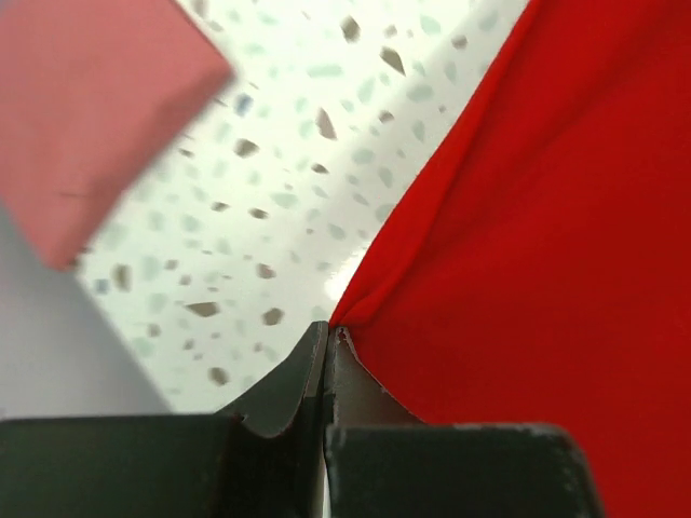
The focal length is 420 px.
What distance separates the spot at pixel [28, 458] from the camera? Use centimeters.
3.1

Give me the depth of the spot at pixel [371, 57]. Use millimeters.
338

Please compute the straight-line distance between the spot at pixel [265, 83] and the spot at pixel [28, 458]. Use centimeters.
37.3

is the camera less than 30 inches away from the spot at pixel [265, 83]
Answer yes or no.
Yes.

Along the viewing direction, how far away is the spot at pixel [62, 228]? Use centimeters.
38.3

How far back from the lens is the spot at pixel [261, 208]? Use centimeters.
36.2

